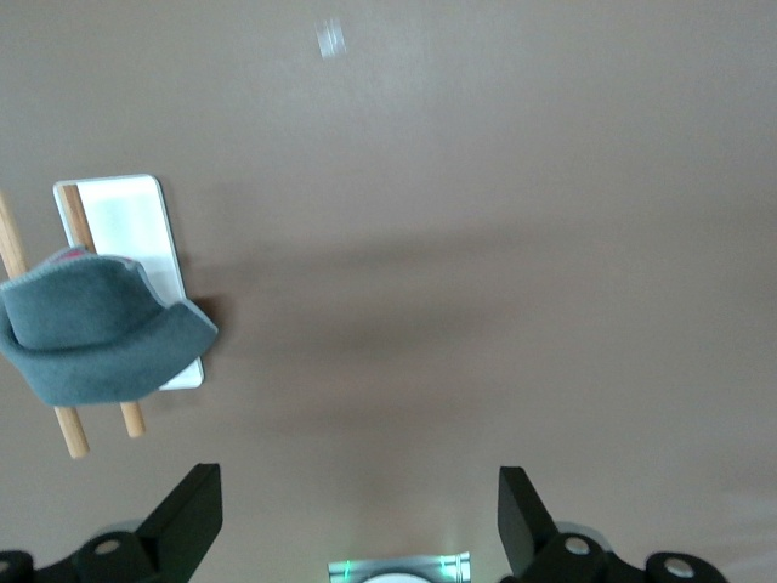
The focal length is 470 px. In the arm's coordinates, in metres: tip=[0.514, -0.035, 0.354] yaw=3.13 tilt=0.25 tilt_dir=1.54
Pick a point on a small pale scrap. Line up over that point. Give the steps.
Small pale scrap: at (328, 29)
Where the gripper would land: (383, 243)
Error right in the image: about -0.047 m
Error up in the image: about 0.207 m
Image right, in the arm's axes = (cos(yaw), sin(yaw)) = (cos(3.13), sin(3.13)) = (-1.000, 0.012)
Image up, in the arm's axes = (-sin(yaw), cos(yaw)) = (-0.012, -1.000)
Move = error right * image right + error up * image up = -0.047 * (-1.000, 0.012) + 0.207 * (-0.012, -1.000) = (0.045, -0.208) m
New position = tip + move = (0.514, -0.035) + (0.045, -0.208) = (0.559, -0.243) m
Distance to move = sqrt(0.045^2 + (-0.208)^2) = 0.213 m
Lined up before the move (within 0.02 m)? 0.213 >= 0.02, so no
